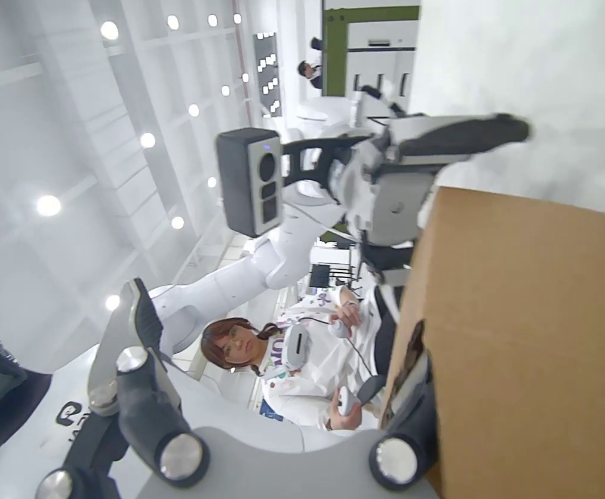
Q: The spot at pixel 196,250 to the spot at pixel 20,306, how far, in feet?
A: 9.9 ft
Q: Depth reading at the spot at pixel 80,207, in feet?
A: 13.0 ft
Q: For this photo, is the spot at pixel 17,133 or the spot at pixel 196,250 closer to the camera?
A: the spot at pixel 17,133
